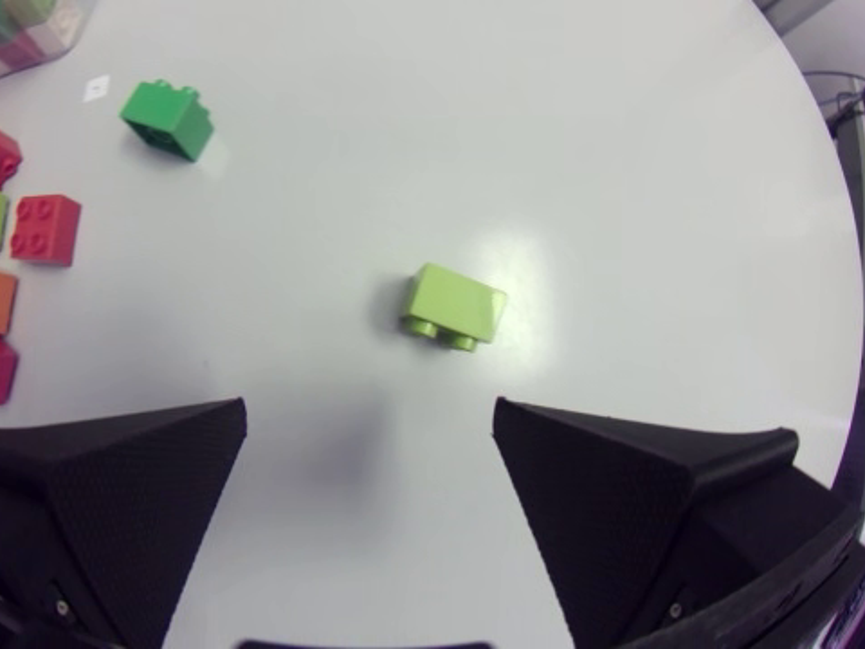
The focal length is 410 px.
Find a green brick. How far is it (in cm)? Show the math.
Location: (453, 309)
Edges: (410, 293), (496, 325)
Size in the image = √((496 − 410)² + (325 − 293)²) = 92 px
Actual size ≈ 3.3 cm
Depth = focal length × actual size / size in the image = 410 × 3.3 / 92 = 14.7 cm
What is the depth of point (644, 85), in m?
0.19
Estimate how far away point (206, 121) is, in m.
0.16
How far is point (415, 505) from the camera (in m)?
0.16
